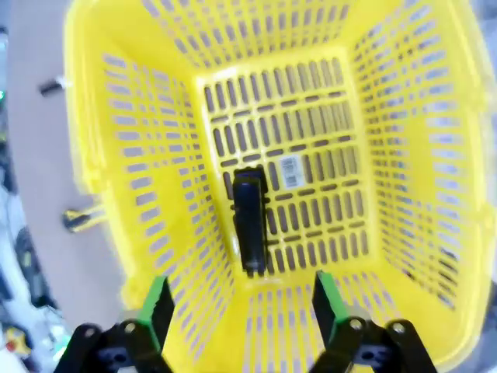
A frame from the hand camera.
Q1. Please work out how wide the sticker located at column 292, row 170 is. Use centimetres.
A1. Approximately 2.2 cm.

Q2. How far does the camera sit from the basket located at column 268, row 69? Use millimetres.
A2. Approximately 270 mm.

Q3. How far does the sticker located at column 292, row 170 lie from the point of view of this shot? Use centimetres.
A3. Approximately 28.7 cm.

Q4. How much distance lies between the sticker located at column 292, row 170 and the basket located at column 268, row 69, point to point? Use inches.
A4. Approximately 4.2 in.

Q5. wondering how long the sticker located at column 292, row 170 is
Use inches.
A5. Approximately 1.3 in.

